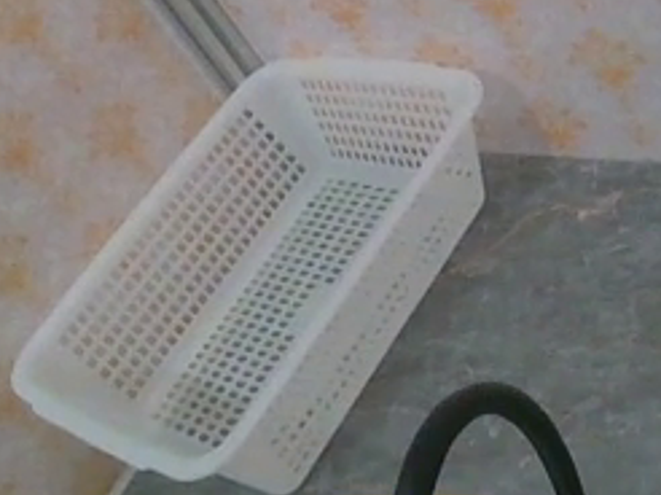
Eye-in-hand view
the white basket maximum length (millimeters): 353
